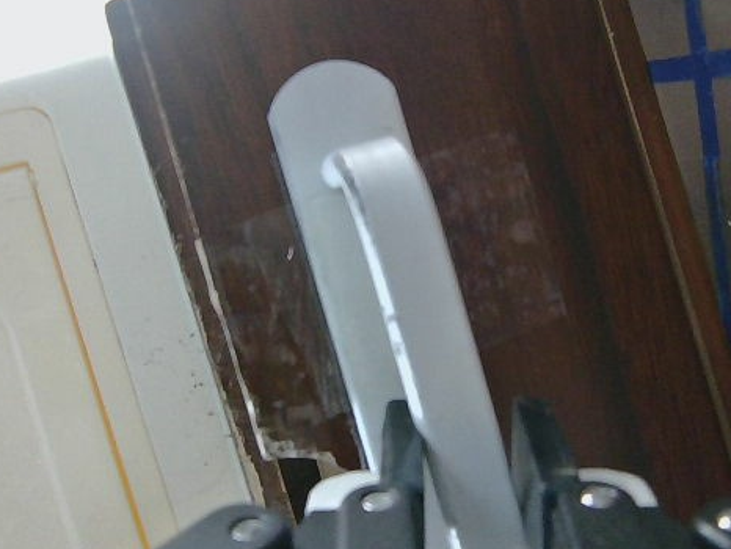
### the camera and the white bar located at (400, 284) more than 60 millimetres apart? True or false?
true

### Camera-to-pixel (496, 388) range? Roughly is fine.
about 182 millimetres

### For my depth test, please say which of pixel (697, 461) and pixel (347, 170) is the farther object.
pixel (697, 461)

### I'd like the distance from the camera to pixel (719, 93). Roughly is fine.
about 267 millimetres

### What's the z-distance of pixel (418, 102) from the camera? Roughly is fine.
about 172 millimetres

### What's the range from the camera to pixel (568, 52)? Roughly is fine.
about 297 millimetres

